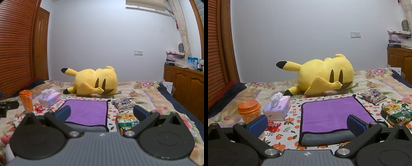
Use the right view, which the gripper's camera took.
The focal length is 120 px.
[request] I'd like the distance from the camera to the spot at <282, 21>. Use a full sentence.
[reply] The spot at <282, 21> sits 164.9 cm from the camera.
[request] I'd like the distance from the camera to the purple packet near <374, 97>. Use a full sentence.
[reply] The purple packet near <374, 97> sits 56.9 cm from the camera.
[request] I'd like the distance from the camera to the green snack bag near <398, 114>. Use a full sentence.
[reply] The green snack bag near <398, 114> sits 36.8 cm from the camera.
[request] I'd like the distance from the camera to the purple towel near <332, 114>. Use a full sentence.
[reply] The purple towel near <332, 114> sits 50.9 cm from the camera.
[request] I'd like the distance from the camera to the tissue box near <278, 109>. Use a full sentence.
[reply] The tissue box near <278, 109> sits 49.2 cm from the camera.
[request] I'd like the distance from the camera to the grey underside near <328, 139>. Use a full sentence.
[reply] The grey underside near <328, 139> sits 35.3 cm from the camera.
